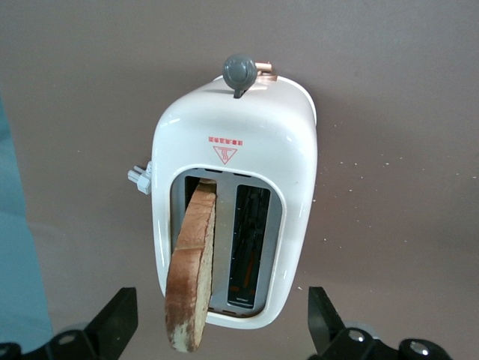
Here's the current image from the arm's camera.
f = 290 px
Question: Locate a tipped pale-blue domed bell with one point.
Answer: Can't see any tipped pale-blue domed bell.

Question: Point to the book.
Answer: Can't see any book.

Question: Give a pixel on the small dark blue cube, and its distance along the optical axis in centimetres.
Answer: Can't see any small dark blue cube.

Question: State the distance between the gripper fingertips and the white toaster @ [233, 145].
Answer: 9.5 cm.

